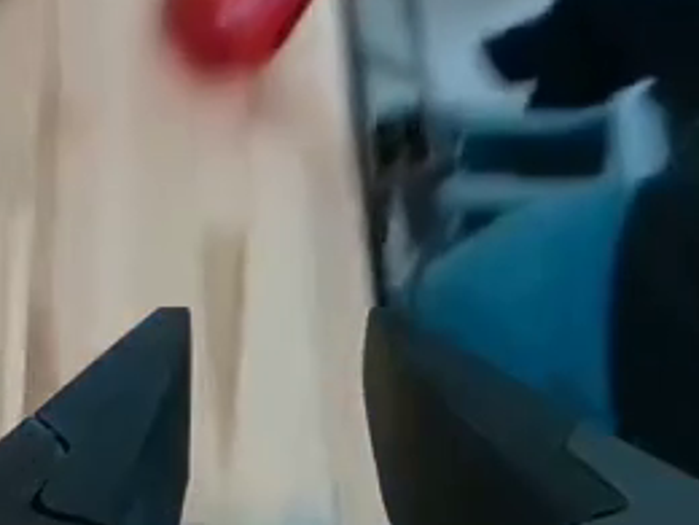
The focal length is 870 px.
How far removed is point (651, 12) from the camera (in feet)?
3.626

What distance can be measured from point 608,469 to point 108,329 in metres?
0.315

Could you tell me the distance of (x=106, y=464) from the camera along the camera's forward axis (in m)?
0.065

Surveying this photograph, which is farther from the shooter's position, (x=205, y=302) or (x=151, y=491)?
(x=205, y=302)

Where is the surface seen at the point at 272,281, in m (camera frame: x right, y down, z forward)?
(-0.041, 0.009, 0.456)

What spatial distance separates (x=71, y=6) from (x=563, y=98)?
971 mm

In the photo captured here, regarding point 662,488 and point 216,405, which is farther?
point 216,405

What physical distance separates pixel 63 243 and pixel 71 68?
3.34 inches

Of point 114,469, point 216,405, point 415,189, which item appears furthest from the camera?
point 415,189

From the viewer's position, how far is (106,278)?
1.204 ft

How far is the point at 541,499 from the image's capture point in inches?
2.65

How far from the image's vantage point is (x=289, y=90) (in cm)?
51.1

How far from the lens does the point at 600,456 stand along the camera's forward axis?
0.073 meters

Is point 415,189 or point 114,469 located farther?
point 415,189

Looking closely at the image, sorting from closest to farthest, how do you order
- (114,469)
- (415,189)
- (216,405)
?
(114,469) < (216,405) < (415,189)

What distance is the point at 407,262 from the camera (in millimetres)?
545

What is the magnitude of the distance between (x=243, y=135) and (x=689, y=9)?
777mm

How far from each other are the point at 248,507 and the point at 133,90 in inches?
7.97

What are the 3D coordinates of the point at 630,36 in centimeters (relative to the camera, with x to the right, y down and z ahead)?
(34.6, -28.5, 113.7)

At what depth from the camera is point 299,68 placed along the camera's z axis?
1.719 ft

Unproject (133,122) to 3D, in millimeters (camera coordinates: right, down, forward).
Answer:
(-103, -67, 403)

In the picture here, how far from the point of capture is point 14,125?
0.347m

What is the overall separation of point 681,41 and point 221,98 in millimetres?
782
